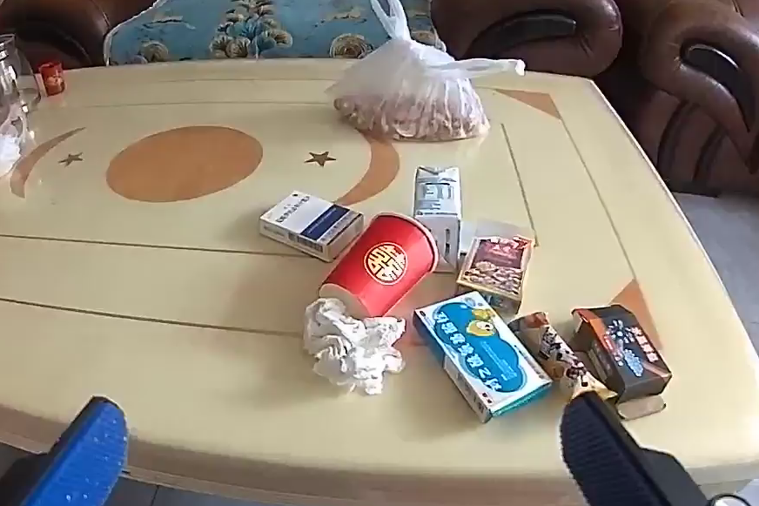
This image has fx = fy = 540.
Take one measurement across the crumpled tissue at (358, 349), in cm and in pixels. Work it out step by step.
True span ≈ 8.1 cm
Endpoints: (303, 332), (403, 364)
Apparent span = √((403 − 303)² + (364 − 332)²) = 105 px
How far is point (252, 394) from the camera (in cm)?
38.9
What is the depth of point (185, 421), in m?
0.368
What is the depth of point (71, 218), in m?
0.569
